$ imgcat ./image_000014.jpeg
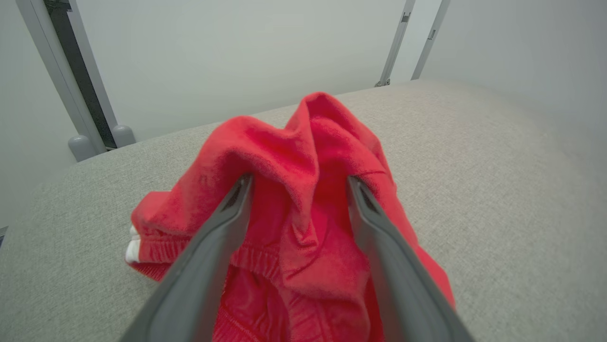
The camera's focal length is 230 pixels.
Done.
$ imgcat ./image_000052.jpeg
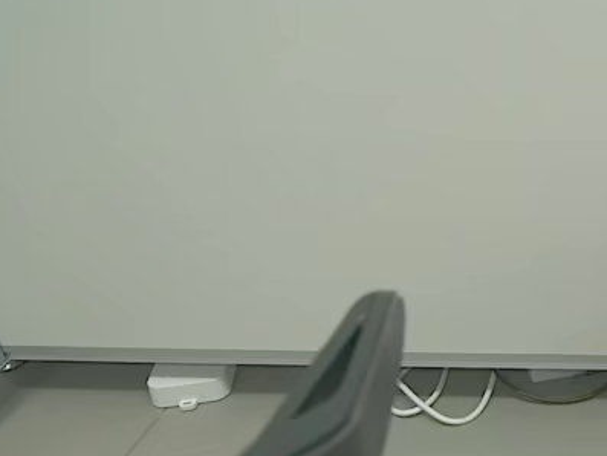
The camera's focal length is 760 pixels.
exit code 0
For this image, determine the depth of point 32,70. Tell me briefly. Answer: About 33.6 inches from the camera.
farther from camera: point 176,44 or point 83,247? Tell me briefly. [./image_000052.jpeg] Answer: Point 83,247, I'd say.
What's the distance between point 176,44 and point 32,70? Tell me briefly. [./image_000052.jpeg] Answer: Approximately 6.2 inches.
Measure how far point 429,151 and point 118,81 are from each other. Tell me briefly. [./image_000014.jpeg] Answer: ~23.2 inches
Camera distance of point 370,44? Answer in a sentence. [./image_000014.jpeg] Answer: It's roughly 34.4 inches from the lens.
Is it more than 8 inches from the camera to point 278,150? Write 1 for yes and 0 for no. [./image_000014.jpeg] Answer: 0
